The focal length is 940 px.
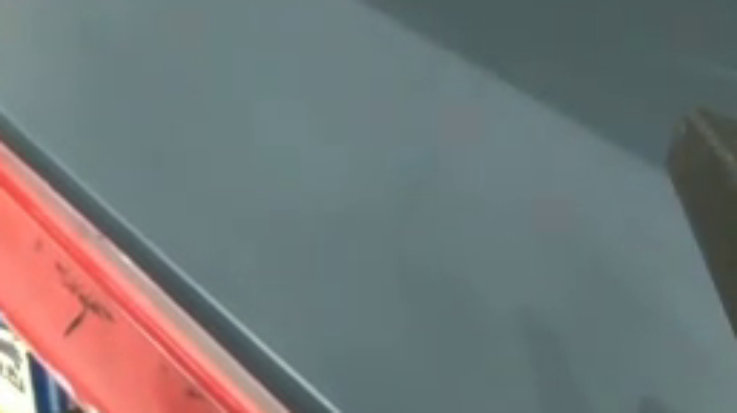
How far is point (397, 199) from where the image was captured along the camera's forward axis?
0.906 feet

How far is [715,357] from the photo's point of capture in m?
0.253

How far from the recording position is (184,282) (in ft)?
0.822

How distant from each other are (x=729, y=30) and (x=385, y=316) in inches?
7.03

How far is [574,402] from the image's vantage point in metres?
0.239

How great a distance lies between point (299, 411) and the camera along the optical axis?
23.6 centimetres

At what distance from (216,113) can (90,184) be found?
4.7cm

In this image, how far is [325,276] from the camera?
25.6 cm

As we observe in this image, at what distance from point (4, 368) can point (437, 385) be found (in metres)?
0.399

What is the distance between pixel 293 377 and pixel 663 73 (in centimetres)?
17.0

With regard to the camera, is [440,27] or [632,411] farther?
[440,27]

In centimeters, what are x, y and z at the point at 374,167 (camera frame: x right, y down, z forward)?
(0.1, -1.2, 28.4)

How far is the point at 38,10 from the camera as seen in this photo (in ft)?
1.037

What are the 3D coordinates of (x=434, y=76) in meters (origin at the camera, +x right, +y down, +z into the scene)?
(0.020, -0.043, 0.314)

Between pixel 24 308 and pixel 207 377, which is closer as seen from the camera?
pixel 207 377

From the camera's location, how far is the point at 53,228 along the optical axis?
27.1 cm

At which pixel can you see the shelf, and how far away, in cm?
(428, 133), 29.6 cm
